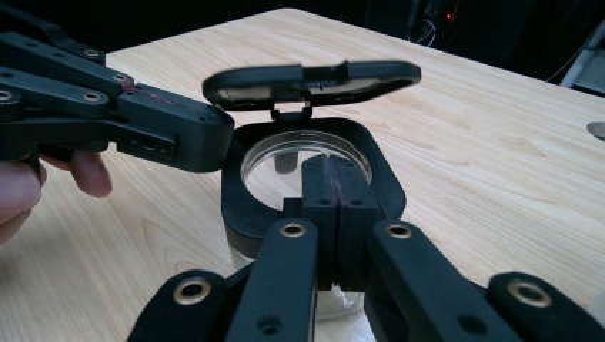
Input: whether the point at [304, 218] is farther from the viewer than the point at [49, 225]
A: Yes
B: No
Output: B
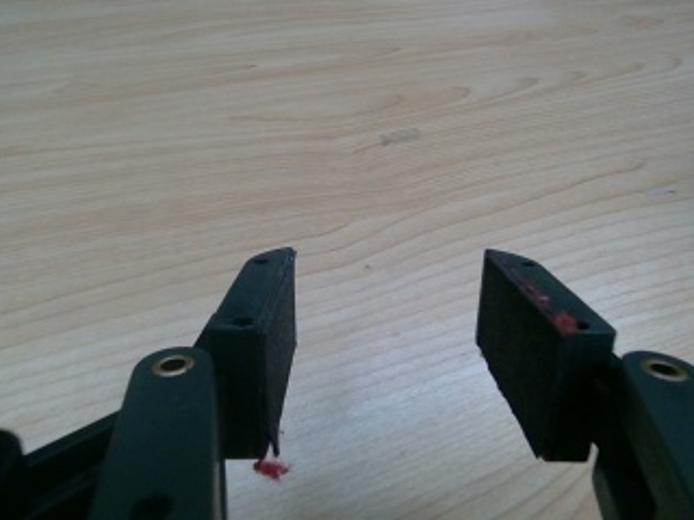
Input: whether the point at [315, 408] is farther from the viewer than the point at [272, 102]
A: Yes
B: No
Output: B
